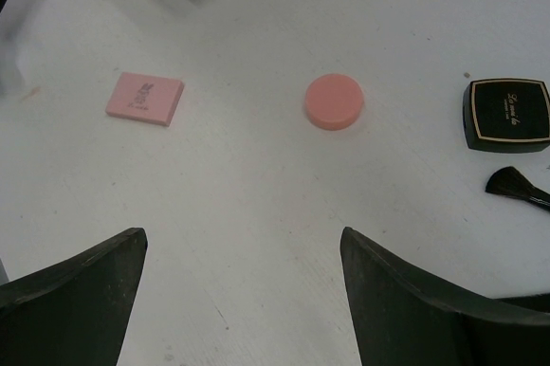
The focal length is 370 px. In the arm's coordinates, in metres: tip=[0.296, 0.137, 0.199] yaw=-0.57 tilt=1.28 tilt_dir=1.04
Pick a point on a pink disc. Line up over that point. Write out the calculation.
Pink disc: pixel (334, 101)
Spot straight below the gripper: (277, 296)
Gap right in the image ≈ 0.059 m
Gap up in the image ≈ 0.177 m
Image right, in the arm's axes = (cos(yaw), sin(yaw)) = (cos(-0.57), sin(-0.57)) = (0.842, -0.540)
Image up, in the arm's axes = (-sin(yaw), cos(yaw)) = (0.540, 0.842)
Move = gap right × image right + gap up × image up = 0.059 × (0.842, -0.540) + 0.177 × (0.540, 0.842) = (0.145, 0.117) m
Goal = tip + move = (0.296, 0.137) + (0.145, 0.117) = (0.441, 0.254) m
Distance to move = √(0.145² + 0.117²) = 0.186 m
Lined up before the move (within 0.02 m)? 0.186 ≥ 0.02, so no
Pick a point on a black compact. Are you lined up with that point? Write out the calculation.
Black compact: pixel (509, 115)
Spot straight below the gripper: (277, 296)
Gap right in the image ≈ 0.208 m
Gap up in the image ≈ 0.148 m
Image right, in the arm's axes = (cos(yaw), sin(yaw)) = (cos(-0.57), sin(-0.57)) = (0.842, -0.540)
Image up, in the arm's axes = (-sin(yaw), cos(yaw)) = (0.540, 0.842)
Move = gap right × image right + gap up × image up = 0.208 × (0.842, -0.540) + 0.148 × (0.540, 0.842) = (0.255, 0.012) m
Goal = tip + move = (0.296, 0.137) + (0.255, 0.012) = (0.551, 0.149) m
Distance to move = √(0.255² + 0.012²) = 0.255 m
Lined up (within 0.02 m)? 0.255 ≥ 0.02, so no
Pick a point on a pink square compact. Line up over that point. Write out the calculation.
Pink square compact: pixel (145, 99)
Spot straight below the gripper: (277, 296)
Gap right in the image ≈ -0.137 m
Gap up in the image ≈ 0.204 m
Image right, in the arm's axes = (cos(yaw), sin(yaw)) = (cos(-0.57), sin(-0.57)) = (0.842, -0.540)
Image up, in the arm's axes = (-sin(yaw), cos(yaw)) = (0.540, 0.842)
Move = gap right × image right + gap up × image up = -0.137 × (0.842, -0.540) + 0.204 × (0.540, 0.842) = (-0.005, 0.246) m
Goal = tip + move = (0.296, 0.137) + (-0.005, 0.246) = (0.291, 0.383) m
Distance to move = √((-0.005)² + 0.246²) = 0.246 m
Lined up before the move (within 0.02 m)? 0.246 ≥ 0.02, so no
